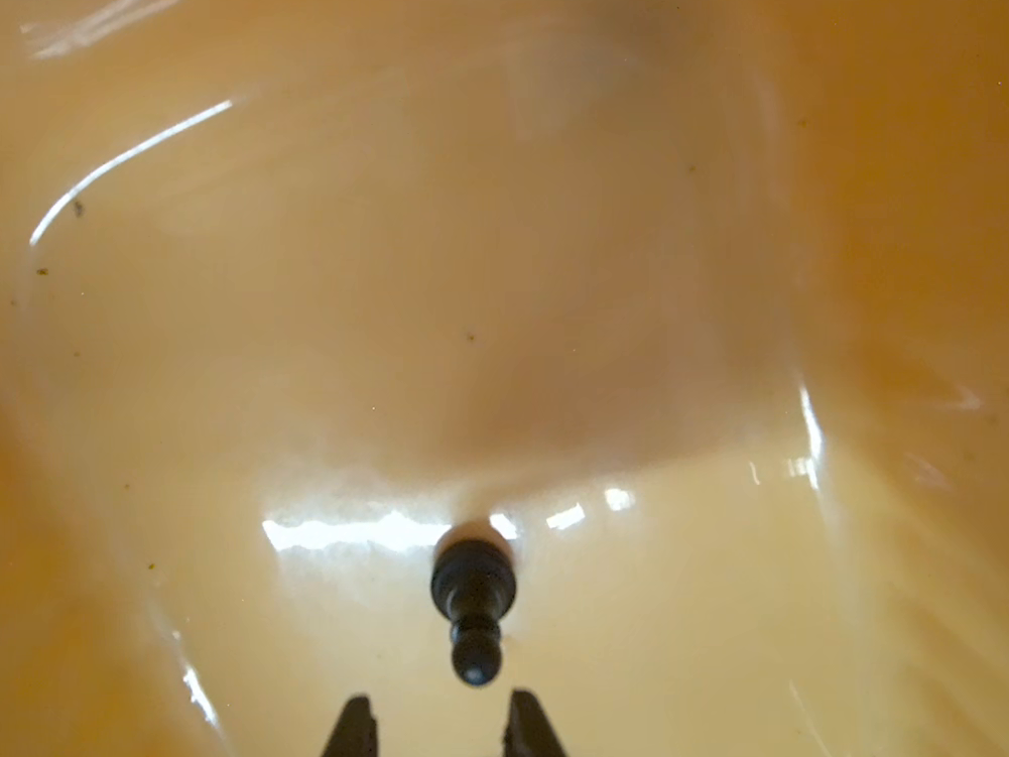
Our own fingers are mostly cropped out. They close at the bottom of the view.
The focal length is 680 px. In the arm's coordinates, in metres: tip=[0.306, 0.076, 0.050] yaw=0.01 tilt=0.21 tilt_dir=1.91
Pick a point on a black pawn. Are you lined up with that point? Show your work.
Black pawn: pixel (474, 608)
Spot straight below the gripper: (434, 603)
Gap right in the picture ≈ 0.007 m
Gap up in the picture ≈ 0.001 m
Picture right, in the arm's axes = (cos(yaw), sin(yaw)) = (cos(0.01), sin(0.01)) = (1.000, 0.010)
Picture up, in the arm's axes = (-sin(yaw), cos(yaw)) = (-0.010, 1.000)
Move = gap right × picture right + gap up × picture up = 0.007 × (1.000, 0.010) + 0.001 × (-0.010, 1.000) = (0.007, 0.001) m
Goal = tip + move = (0.306, 0.076) + (0.007, 0.001) = (0.313, 0.077) m
Distance to move = √(0.007² + 0.001²) = 0.007 m
Lined up (within 0.02 m)? 0.007 < 0.02, so yes
